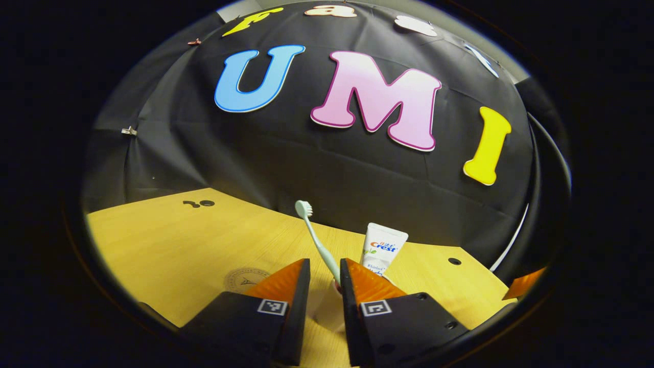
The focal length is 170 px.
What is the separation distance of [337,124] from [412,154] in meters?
0.226

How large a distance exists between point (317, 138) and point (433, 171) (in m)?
0.355

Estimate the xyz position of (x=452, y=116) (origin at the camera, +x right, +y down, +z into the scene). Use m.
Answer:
(0.379, -0.244, 0.335)

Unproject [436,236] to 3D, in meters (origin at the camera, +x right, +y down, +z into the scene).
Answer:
(0.388, 0.194, 0.459)

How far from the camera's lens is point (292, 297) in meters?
0.078

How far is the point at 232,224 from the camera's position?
1.309ft

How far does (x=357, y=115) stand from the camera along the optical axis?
1.297ft

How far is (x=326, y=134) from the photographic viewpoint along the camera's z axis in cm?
42.8

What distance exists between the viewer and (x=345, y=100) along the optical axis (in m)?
0.384

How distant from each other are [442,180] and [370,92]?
0.354m

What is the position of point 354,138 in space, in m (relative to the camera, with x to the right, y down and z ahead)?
(0.076, -0.154, 0.420)

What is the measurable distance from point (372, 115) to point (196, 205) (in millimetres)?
629

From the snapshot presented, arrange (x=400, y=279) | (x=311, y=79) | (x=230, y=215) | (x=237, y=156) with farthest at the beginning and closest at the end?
1. (x=237, y=156)
2. (x=230, y=215)
3. (x=311, y=79)
4. (x=400, y=279)

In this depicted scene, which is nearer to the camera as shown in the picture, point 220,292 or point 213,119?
point 220,292

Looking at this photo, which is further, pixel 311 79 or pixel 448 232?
pixel 448 232

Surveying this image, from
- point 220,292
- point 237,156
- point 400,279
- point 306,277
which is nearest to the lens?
point 306,277

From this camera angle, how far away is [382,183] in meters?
0.449

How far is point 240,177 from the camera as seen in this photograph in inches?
21.39

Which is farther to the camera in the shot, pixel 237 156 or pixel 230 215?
pixel 237 156

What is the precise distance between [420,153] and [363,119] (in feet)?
0.632

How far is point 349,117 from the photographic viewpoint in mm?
400

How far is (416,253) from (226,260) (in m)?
0.510

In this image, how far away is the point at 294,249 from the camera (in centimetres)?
37.1
